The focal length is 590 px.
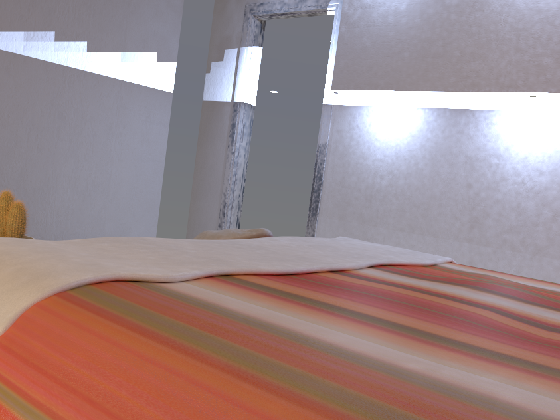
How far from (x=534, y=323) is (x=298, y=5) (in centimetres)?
377

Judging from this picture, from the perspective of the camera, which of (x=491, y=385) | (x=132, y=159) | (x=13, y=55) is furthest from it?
(x=132, y=159)

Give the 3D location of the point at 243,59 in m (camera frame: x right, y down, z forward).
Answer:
(-0.30, -1.25, 4.92)

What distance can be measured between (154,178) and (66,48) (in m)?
1.22

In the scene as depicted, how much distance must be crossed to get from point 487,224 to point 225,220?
2.25m

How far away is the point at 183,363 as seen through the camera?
80 cm

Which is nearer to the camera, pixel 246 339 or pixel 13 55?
pixel 246 339

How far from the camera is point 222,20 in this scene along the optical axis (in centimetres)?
511

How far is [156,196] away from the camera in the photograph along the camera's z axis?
4.98 meters

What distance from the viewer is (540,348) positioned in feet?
3.34

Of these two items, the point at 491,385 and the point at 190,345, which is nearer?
the point at 491,385

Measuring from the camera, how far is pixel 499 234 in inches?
137

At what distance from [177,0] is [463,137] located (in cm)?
265

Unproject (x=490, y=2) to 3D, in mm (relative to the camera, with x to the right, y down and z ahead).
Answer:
(1211, -1190, 3362)

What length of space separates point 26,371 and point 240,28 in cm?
444

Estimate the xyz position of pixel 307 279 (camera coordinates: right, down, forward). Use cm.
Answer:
(7, 17, 145)

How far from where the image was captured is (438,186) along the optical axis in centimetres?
376

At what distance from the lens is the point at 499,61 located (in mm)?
3314

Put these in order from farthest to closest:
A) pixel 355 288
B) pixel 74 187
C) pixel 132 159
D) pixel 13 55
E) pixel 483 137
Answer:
pixel 132 159 → pixel 74 187 → pixel 13 55 → pixel 483 137 → pixel 355 288

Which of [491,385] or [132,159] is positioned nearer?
[491,385]

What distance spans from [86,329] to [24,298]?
183 millimetres

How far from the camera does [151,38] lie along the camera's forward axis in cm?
474

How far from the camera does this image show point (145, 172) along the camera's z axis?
16.0ft
